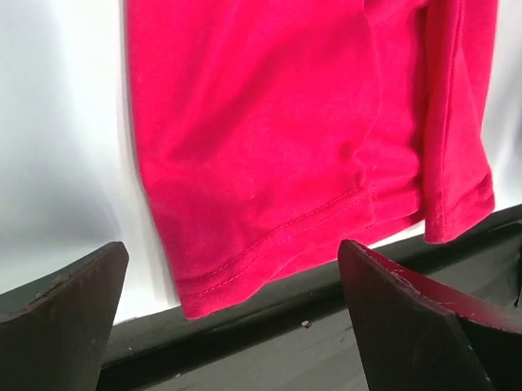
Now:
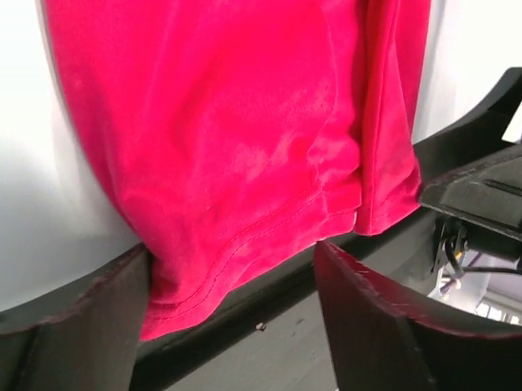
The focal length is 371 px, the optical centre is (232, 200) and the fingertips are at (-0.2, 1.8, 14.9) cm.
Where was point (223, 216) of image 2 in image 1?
[267, 207]
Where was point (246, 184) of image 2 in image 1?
[291, 179]
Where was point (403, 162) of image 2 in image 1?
[475, 167]
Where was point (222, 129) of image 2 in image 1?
[266, 126]
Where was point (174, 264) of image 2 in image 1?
[210, 245]
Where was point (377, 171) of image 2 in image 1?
[446, 176]
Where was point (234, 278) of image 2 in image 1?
[276, 267]
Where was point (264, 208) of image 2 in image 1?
[309, 204]
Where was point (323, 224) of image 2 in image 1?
[369, 226]
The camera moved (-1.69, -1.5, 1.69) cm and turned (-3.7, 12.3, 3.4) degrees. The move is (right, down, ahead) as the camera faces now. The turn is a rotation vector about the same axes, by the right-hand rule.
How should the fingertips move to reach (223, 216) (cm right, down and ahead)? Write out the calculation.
In image 1: (267, 207)
Lens distortion: small
Without the rotation = (267, 207) rotated by (3.7, -12.3, -3.4) degrees = (187, 183)
Parallax in x = 187 - 223 = -36 px
Pixels from centre = 187 - 232 = -45 px
Depth = (focal length * move right - pixels from centre * move ahead) / parallax = (371 * (-1.69) - (-45) * 1.69) / (-36) = (-626.99 - (-76.05)) / (-36) = -550.94 / (-36) = 15.3 cm
Right of the camera = (x - centre x) * depth / focal length = (223 - 232) * 15.3 / 371 = -0.4 cm
Down from the camera = (y - centre y) * depth / focal length = (216 - 200) * 15.3 / 371 = 0.7 cm
Offset = (right, down, depth) - fingertips = (-0.4, 0.7, 15.3) - (-0.2, 1.8, 14.9) = (-0.2, -1.1, 0.4) cm
Is that point where the fingertips would close? maybe
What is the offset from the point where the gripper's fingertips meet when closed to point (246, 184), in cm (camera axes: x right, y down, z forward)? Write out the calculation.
In image 1: (291, 179)
Lens distortion: small
Without the rotation = (291, 179) rotated by (3.7, -12.3, -3.4) degrees = (209, 154)
Parallax in x = 209 - 246 = -37 px
Pixels from centre = 209 - 232 = -23 px
Depth = (focal length * move right - pixels from centre * move ahead) / parallax = (371 * (-1.69) - (-23) * 1.69) / (-37) = (-626.99 - (-38.87)) / (-37) = -588.12 / (-37) = 15.9 cm
Right of the camera = (x - centre x) * depth / focal length = (246 - 232) * 15.9 / 371 = 0.6 cm
Down from the camera = (y - centre y) * depth / focal length = (184 - 200) * 15.9 / 371 = -0.7 cm
Offset = (right, down, depth) - fingertips = (0.6, -0.7, 15.9) - (-0.2, 1.8, 14.9) = (0.8, -2.5, 1.0) cm
Is that point where the fingertips would close? no
